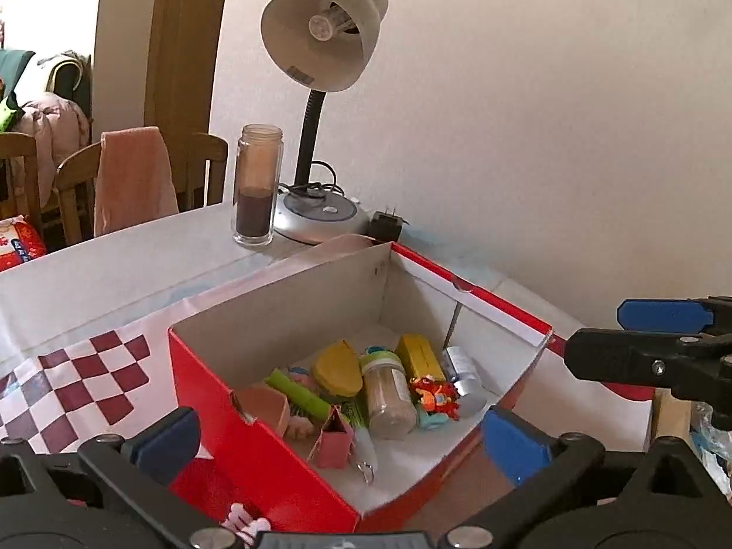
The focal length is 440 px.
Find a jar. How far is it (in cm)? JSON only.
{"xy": [390, 410], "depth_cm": 37.3}
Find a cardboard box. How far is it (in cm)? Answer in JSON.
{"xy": [368, 296], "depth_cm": 50.6}
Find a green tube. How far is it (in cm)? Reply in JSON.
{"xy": [318, 410], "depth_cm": 37.1}
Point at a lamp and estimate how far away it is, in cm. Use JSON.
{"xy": [318, 31], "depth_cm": 45.5}
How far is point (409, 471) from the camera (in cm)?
36.4
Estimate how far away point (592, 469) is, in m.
0.08
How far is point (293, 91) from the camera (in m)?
0.94
